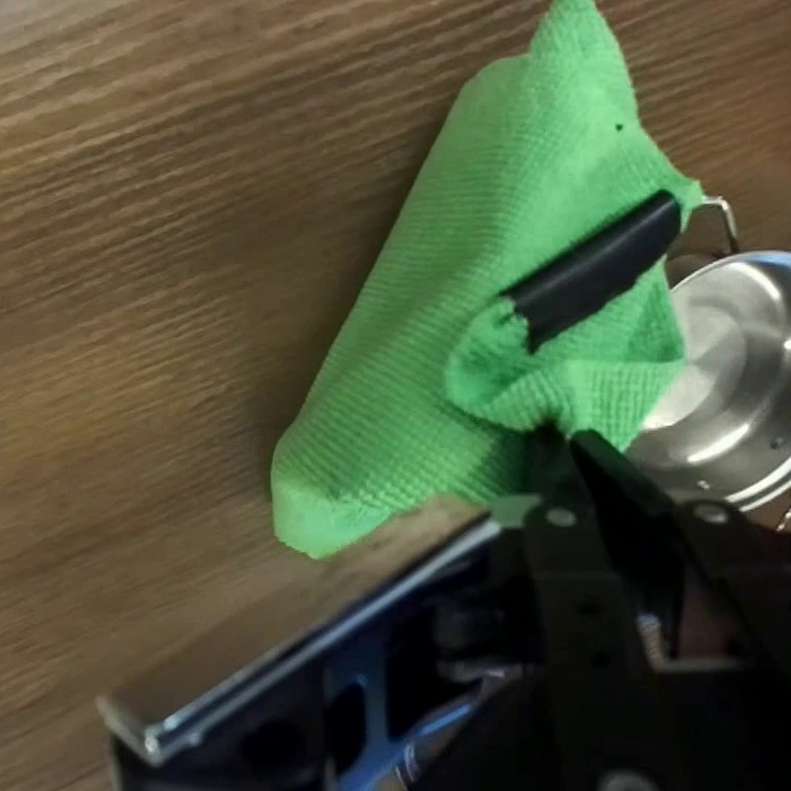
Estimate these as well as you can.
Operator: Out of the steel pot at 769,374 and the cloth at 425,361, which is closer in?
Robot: cloth
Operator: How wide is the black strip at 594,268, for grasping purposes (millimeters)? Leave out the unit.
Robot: 14
